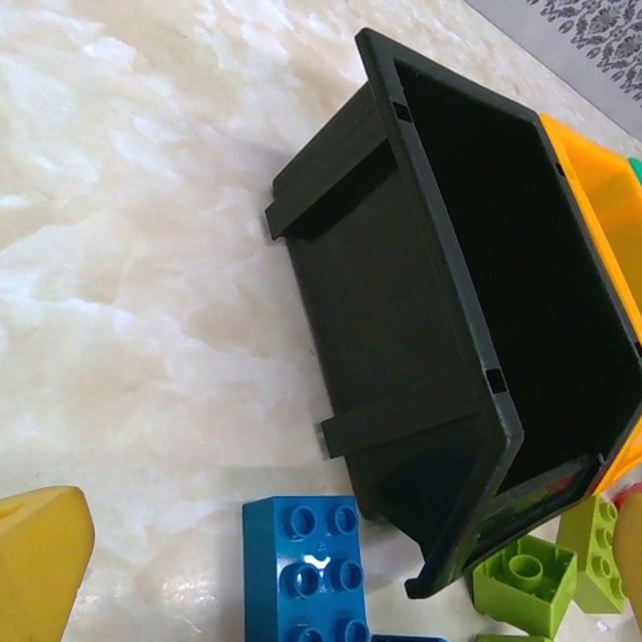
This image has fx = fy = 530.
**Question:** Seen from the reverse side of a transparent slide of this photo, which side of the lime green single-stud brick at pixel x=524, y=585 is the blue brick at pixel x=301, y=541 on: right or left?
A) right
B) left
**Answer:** A

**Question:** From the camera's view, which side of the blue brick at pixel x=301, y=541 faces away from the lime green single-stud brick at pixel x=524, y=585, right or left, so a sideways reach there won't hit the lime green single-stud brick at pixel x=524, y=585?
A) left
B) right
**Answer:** A

